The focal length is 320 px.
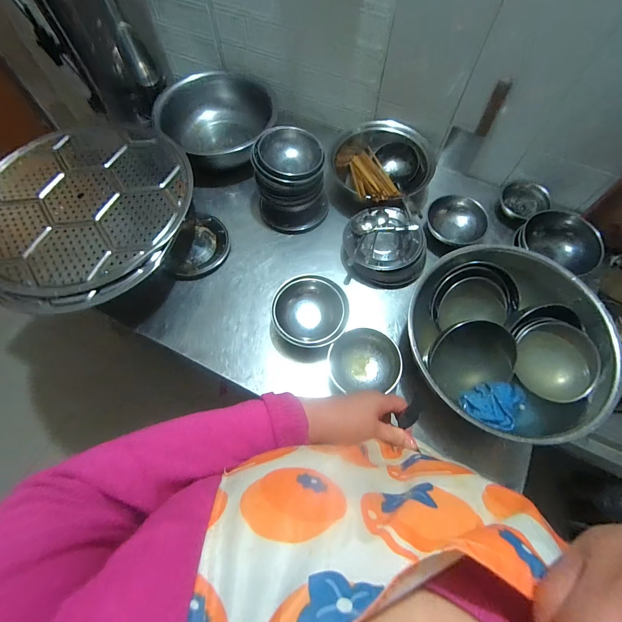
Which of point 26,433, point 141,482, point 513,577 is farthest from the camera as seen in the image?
point 26,433

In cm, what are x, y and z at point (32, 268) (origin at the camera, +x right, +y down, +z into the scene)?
(-57.4, -8.8, 65.7)

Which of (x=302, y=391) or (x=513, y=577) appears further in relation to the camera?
(x=302, y=391)

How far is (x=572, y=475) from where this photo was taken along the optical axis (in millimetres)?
1259

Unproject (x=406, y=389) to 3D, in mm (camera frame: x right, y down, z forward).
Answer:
(204, 168, 683)

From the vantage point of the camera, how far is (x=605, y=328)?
61.2cm

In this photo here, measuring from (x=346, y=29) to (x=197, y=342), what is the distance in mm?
807

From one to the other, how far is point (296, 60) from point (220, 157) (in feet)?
1.148

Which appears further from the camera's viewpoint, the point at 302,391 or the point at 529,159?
the point at 529,159

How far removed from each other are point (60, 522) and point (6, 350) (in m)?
1.905

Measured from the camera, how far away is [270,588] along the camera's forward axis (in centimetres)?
15.0

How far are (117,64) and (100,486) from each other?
103.7 cm

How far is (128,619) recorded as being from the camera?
137mm

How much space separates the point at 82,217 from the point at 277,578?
820mm

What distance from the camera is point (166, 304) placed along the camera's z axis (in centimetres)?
76.2

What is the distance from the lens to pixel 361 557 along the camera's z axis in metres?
0.164

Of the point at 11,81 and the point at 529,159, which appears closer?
the point at 529,159

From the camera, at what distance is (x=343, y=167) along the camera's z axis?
901mm

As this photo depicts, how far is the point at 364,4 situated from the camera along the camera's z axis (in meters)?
0.685

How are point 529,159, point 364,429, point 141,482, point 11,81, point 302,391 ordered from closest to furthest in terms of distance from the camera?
1. point 141,482
2. point 364,429
3. point 302,391
4. point 529,159
5. point 11,81

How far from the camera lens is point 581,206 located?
2.670 ft

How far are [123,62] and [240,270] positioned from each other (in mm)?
644

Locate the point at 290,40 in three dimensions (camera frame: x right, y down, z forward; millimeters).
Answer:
(-52, -697, 820)
